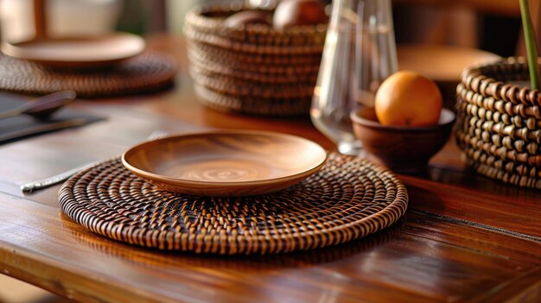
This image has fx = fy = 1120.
### What's the overall length of the woven rattan trivet at <238, 218>?
Options: 1.6 meters | 0.9 meters | 0.3 meters | 0.6 meters
0.3 meters

### Please tell me how long the light wood plate at <225, 161> is.
Options: 0.2 meters | 0.4 meters | 0.9 meters
0.2 meters

